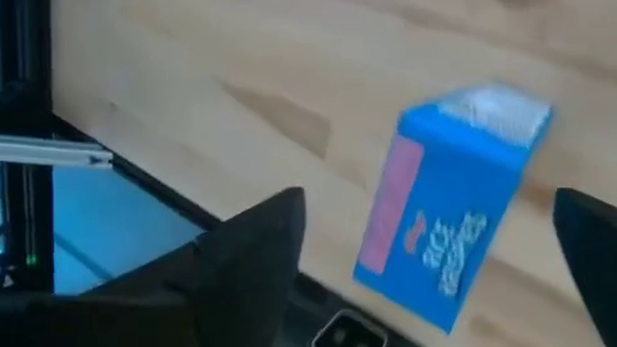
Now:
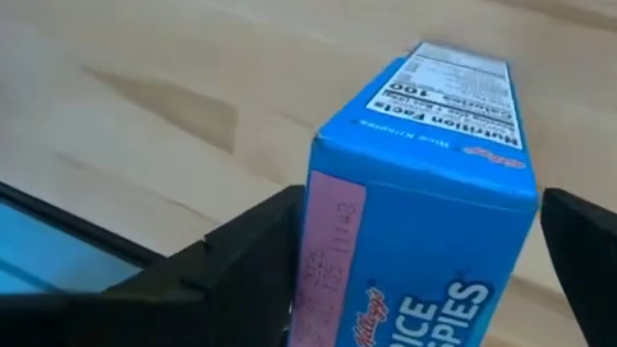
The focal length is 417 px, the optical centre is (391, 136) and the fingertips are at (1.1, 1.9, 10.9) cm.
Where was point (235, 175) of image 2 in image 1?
[324, 176]
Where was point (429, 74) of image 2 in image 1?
[484, 101]
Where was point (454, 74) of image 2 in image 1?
[501, 104]
